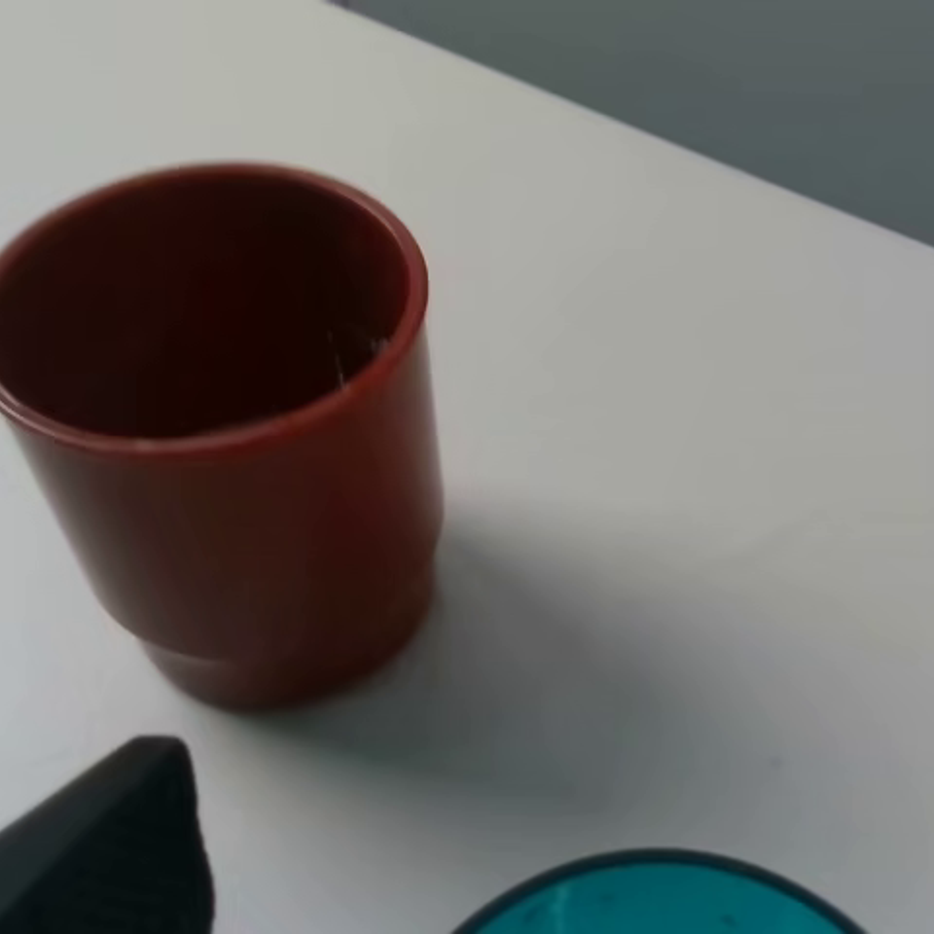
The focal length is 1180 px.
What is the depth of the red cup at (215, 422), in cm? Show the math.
Actual span ≈ 11.4 cm
Edges: (198, 166), (234, 708)
Span in the image = √((234 − 198)² + (708 − 166)²) = 543 px
Depth = focal length × actual span / span in the image = 1180 × 11.4 / 543 = 24.8 cm
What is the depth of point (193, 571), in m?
0.217
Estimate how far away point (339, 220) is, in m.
0.248
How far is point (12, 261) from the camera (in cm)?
22.2
